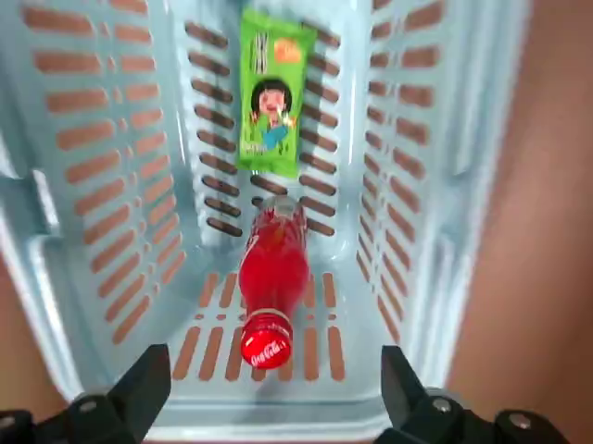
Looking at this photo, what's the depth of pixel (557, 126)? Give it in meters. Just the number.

0.328

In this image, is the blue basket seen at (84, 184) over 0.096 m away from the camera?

Yes.

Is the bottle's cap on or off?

The cap is on the bottle.

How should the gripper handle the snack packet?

Grip it gently so the packet doesn't burst and its contents aren't crushed.

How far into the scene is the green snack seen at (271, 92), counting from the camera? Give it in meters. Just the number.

0.283

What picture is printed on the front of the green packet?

A cartoon figure with dark hair

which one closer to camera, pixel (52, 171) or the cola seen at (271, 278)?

pixel (52, 171)

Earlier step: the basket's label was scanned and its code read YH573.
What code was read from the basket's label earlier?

YH573

